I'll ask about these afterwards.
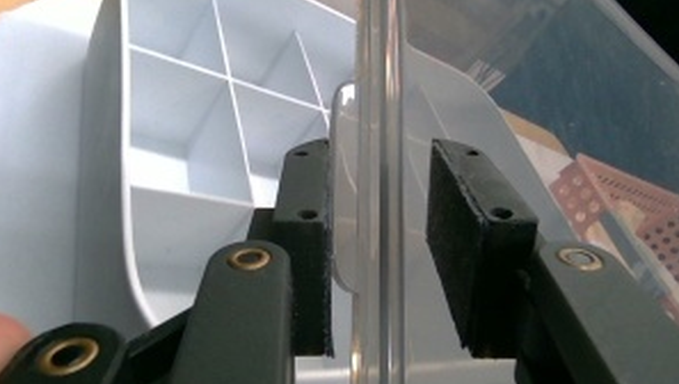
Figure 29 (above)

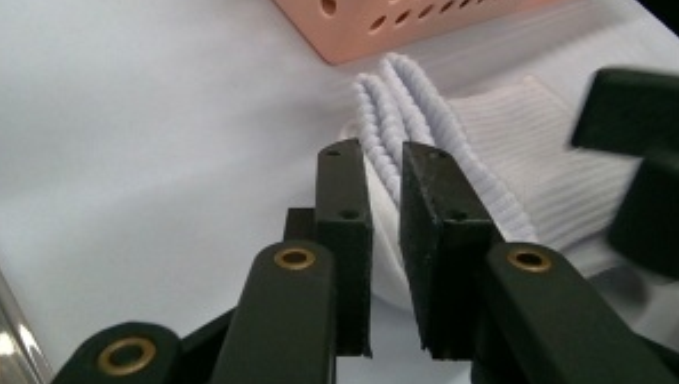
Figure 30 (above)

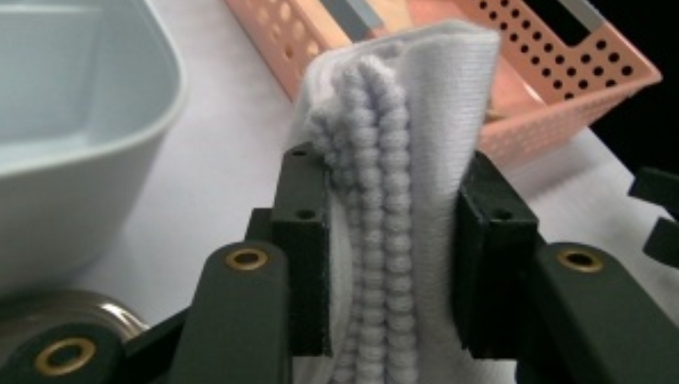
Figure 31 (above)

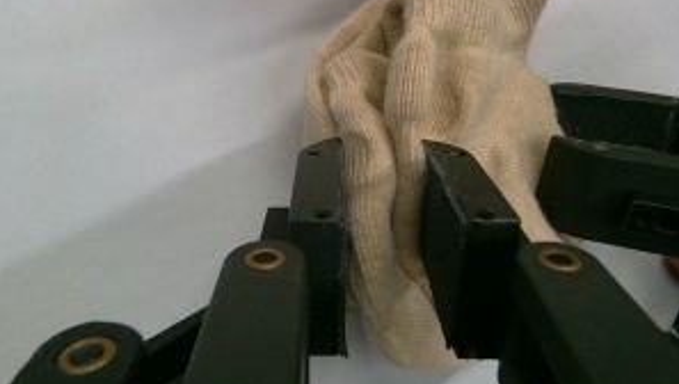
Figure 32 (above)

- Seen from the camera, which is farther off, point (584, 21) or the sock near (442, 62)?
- Point (584, 21)
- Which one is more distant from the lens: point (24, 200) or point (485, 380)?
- Point (485, 380)
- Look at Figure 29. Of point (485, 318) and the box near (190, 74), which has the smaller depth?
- Point (485, 318)
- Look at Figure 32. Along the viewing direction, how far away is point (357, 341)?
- Around 10.0 cm
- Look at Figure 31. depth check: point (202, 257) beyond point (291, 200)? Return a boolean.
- True
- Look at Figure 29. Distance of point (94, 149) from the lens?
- Around 19.9 cm
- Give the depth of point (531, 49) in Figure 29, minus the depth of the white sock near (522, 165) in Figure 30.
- 3.2 cm
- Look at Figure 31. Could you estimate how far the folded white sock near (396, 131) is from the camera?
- Around 8.9 cm
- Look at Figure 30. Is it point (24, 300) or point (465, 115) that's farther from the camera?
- Point (465, 115)
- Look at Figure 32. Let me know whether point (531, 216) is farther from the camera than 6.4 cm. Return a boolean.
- True
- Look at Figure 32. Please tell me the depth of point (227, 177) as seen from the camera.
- Around 11.1 cm
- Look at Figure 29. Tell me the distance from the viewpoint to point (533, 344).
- Around 7.4 cm
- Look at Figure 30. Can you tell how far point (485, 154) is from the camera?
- Around 19.3 cm
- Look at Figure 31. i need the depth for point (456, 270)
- Around 8.9 cm
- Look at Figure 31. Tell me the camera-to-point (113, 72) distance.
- Around 17.9 cm
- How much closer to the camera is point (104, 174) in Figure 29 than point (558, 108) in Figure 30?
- 5.8 cm
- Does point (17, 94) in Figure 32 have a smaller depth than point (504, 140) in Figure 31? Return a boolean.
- True
